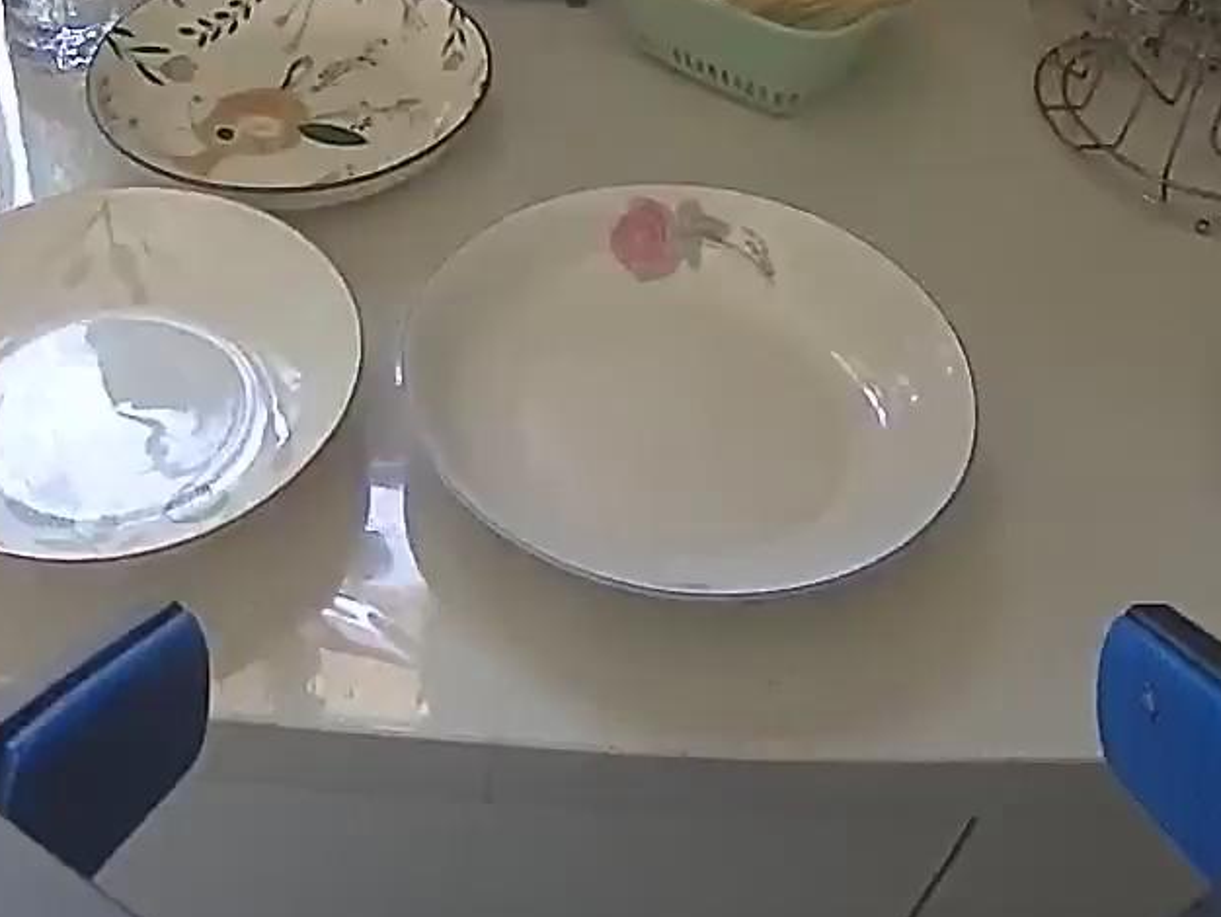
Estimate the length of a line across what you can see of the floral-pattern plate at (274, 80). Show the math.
Physical size ≈ 18.3 cm
Edges: (88, 86), (488, 86)
Apparent size = 488 - 88 = 400 px
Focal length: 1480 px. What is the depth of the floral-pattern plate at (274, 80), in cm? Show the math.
Distance = focal length × physical size / apparent size = 1480 × 18.3 / 400 = 67.7 cm
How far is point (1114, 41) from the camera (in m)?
0.79
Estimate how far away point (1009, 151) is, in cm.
70.1
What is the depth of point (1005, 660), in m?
0.47
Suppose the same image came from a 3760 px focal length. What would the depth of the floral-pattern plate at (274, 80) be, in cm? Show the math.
Distance = focal length × physical size / apparent size = 3760 × 18.3 / 400 = 172.0 cm
